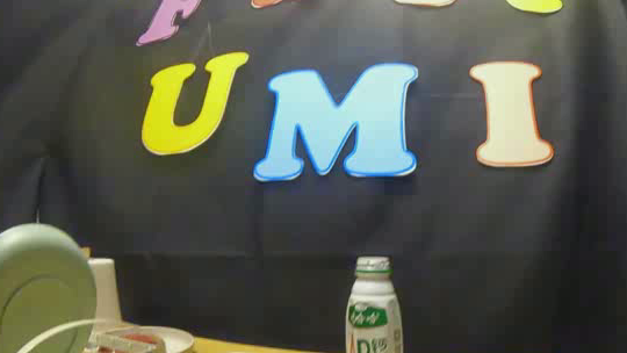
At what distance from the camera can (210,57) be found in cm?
97.4

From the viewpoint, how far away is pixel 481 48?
78.4 cm

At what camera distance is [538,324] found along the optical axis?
0.57 metres

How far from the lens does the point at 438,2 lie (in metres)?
0.86

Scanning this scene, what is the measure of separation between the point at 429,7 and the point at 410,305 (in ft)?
2.66

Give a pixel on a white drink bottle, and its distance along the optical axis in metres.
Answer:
(375, 340), 0.335 metres

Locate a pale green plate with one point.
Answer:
(28, 302)

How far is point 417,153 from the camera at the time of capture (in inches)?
29.19

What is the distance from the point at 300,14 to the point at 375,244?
71.4 centimetres

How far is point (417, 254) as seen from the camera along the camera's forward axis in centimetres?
68.2

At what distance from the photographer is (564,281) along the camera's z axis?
57.6 centimetres

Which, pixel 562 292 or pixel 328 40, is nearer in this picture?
pixel 562 292

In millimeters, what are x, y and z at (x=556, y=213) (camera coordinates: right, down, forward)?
(458, 67, 615)

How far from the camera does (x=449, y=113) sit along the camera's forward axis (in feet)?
2.46

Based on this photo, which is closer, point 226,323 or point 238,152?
point 226,323

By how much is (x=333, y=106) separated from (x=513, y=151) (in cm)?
39.4

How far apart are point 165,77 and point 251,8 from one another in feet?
1.02

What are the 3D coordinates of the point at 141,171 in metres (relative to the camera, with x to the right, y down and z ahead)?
(-0.456, -0.042, 0.919)

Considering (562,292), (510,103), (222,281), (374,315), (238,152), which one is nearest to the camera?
(374,315)
